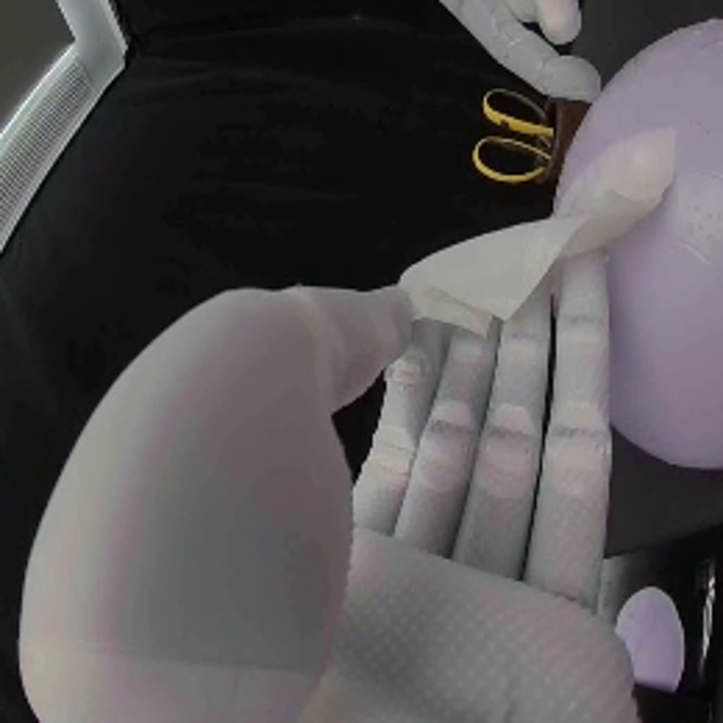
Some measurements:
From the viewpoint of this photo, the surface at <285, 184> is 826mm away.
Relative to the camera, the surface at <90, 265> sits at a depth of 824mm.
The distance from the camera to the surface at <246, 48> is 967mm.
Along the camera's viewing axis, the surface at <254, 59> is 959mm out.
